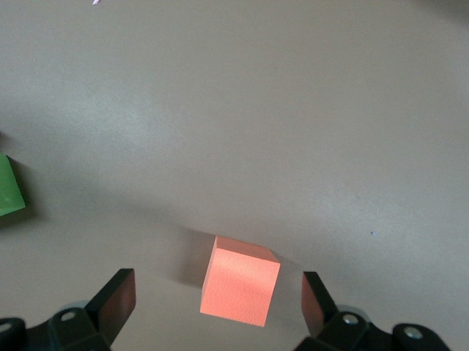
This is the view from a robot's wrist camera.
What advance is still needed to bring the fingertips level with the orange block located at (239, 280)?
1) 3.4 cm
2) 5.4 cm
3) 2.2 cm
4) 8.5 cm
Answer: 4
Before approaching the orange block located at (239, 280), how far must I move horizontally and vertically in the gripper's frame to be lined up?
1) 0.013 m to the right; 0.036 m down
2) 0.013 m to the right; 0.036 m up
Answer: 1
